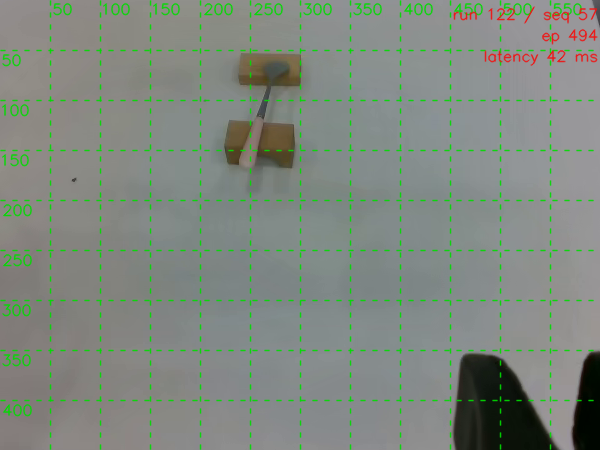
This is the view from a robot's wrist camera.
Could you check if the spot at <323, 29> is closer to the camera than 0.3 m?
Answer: Nope.
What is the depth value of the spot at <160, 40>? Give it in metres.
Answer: 0.68
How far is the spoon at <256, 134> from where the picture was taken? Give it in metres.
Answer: 0.58
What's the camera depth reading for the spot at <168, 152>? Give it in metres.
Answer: 0.61
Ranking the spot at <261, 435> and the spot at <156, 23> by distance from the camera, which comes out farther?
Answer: spot at <156, 23>
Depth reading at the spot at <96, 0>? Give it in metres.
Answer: 0.71
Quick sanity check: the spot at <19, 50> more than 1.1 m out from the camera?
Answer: Nope.
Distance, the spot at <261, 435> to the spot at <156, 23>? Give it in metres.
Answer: 0.47
